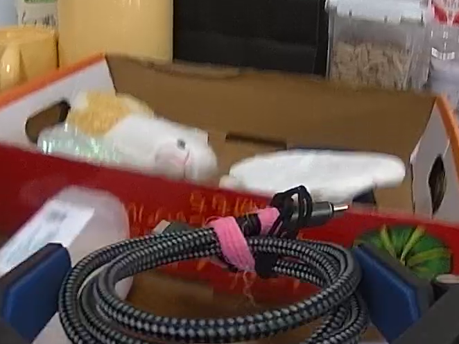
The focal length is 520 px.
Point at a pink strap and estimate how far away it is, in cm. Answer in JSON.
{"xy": [231, 240], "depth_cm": 15.3}
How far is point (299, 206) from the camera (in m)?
0.165
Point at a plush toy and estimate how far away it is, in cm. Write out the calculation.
Pixel: (139, 140)
Edges: (69, 112), (215, 157)
Size in pixels = √((215 − 69)² + (157 − 112)²) = 153 px
True size ≈ 11.3 cm
Depth = focal length × true size / size in pixels = 520 × 11.3 / 153 = 38.4 cm
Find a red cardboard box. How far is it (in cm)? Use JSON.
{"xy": [251, 112], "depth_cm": 48.7}
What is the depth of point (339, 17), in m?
0.591
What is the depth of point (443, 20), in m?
0.615
